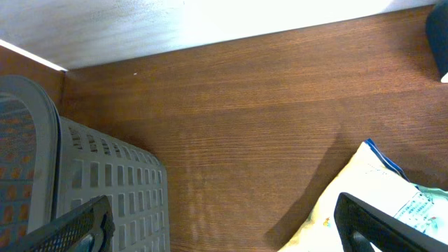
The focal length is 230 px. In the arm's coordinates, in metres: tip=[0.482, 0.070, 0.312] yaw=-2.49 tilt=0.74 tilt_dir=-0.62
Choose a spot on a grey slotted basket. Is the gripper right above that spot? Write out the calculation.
Grey slotted basket: at (108, 168)
Spot straight below the gripper: (271, 189)
Error right in the image ≈ -0.195 m
Error up in the image ≈ 0.027 m
Image right, in the arm's axes = (cos(yaw), sin(yaw)) = (cos(-2.49), sin(-2.49)) = (-0.795, -0.606)
Image up, in the arm's axes = (-sin(yaw), cos(yaw)) = (0.606, -0.795)
Move = error right × image right + error up × image up = -0.195 × (-0.795, -0.606) + 0.027 × (0.606, -0.795) = (0.171, 0.097) m
New position = tip + move = (0.482, 0.070) + (0.171, 0.097) = (0.653, 0.167) m
Distance to move = √(0.171² + 0.097²) = 0.197 m
Lined up (within 0.02 m)? 0.197 ≥ 0.02, so no
